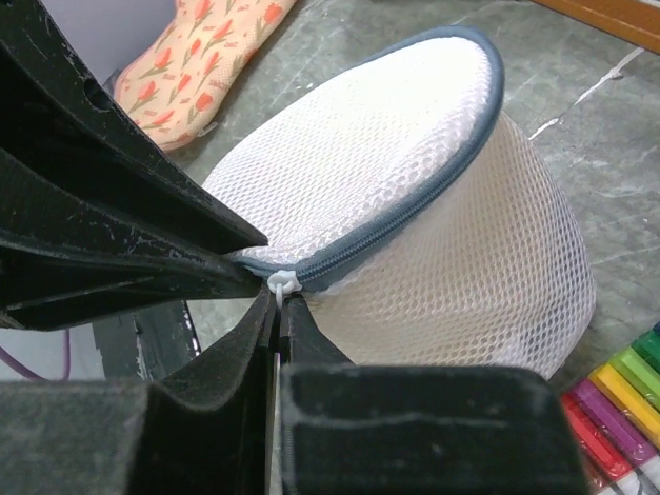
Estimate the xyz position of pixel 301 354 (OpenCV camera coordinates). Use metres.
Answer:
(-0.006, 0.021, 0.090)

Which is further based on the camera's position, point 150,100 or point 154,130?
point 150,100

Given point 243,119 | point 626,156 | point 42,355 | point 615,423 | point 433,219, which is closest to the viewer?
point 433,219

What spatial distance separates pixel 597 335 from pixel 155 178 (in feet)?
0.764

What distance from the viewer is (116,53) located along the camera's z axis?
646 millimetres

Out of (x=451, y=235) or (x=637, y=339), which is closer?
(x=451, y=235)

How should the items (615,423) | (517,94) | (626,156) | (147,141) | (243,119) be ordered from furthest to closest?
(243,119), (517,94), (626,156), (615,423), (147,141)

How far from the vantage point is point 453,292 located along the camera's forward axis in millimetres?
164

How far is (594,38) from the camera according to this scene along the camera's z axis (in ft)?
0.983

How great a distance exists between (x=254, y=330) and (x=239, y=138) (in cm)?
38.3

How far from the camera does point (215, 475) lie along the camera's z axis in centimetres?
5.3

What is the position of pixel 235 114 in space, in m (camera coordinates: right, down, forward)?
(-0.101, -0.140, 0.475)

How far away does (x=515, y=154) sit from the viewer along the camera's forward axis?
182mm

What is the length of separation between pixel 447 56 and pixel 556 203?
0.076 metres

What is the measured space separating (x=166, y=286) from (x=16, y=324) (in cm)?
4.7

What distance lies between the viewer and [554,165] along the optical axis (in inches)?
11.29

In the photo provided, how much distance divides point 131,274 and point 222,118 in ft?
1.252

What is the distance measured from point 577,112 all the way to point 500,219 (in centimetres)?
16.1

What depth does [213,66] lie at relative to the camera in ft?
1.566

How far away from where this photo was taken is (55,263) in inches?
5.09

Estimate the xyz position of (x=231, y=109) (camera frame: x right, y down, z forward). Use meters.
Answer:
(-0.106, -0.148, 0.480)

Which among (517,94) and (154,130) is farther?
(154,130)

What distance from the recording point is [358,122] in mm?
179
